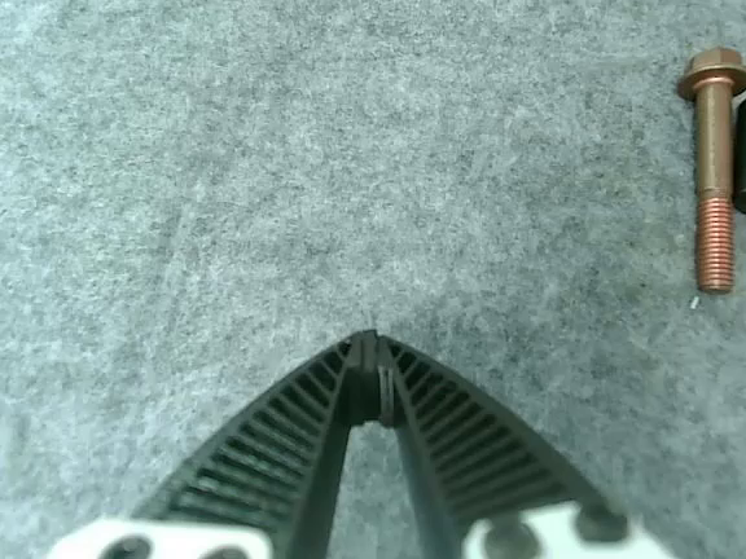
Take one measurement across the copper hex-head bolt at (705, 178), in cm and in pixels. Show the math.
Physical size ≈ 7.2 cm
Opposite edges: (697, 279), (717, 49)
Size in pixels = √((717 - 697)² + (279 - 49)²) = 231 px
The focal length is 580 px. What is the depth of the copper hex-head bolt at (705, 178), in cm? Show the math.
Depth = focal length × physical size / size in pixels = 580 × 7.2 / 231 = 18.1 cm
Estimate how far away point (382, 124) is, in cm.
18.4
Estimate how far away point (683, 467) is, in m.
0.155
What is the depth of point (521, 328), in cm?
16.5
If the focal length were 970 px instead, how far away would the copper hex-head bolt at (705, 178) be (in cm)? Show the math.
Depth = focal length × physical size / size in pixels = 970 × 7.2 / 231 = 30.2 cm
